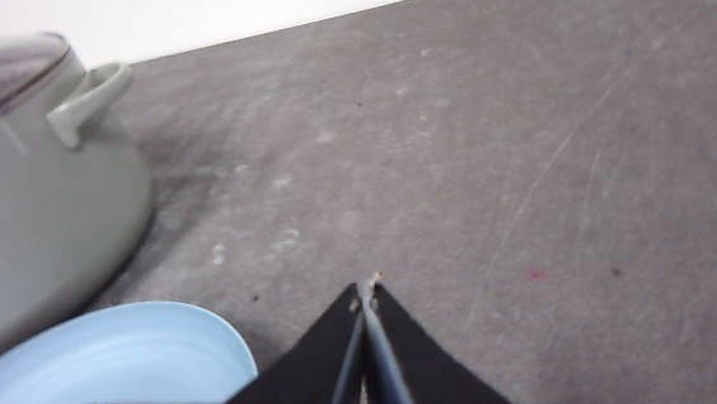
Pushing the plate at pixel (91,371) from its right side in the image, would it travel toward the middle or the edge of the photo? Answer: The edge.
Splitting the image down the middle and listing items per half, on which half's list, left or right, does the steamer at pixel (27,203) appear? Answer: Left.
